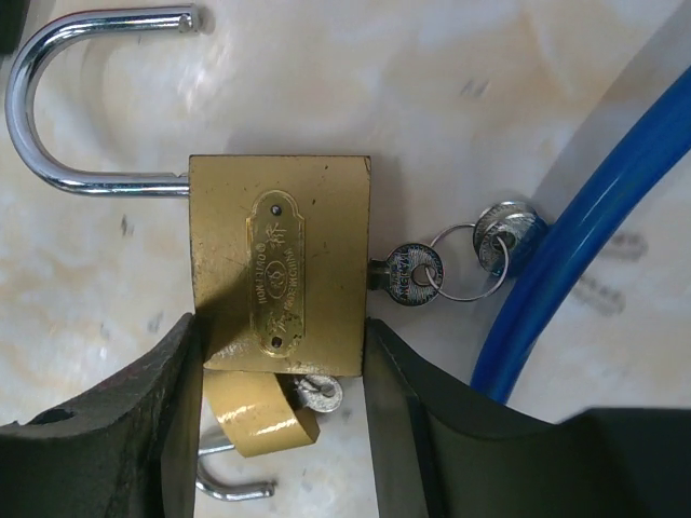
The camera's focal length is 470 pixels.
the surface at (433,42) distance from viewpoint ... 4.9 in
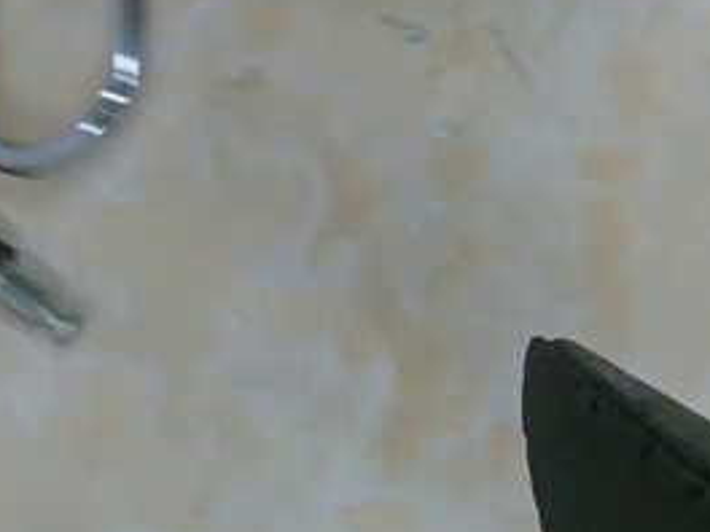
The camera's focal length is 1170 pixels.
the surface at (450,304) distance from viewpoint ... 10.2 in
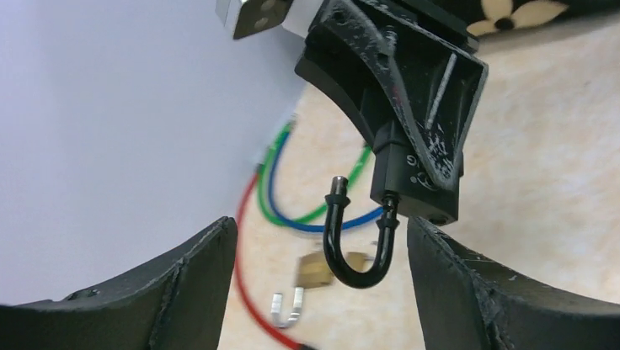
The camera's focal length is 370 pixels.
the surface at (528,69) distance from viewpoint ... 20.6 in
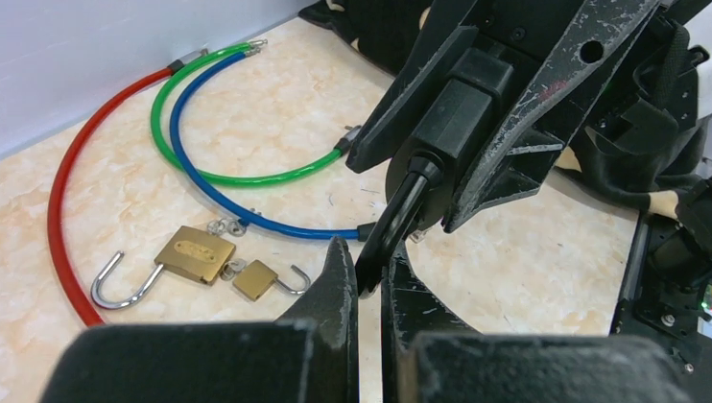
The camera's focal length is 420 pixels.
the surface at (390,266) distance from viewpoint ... 4.5 in
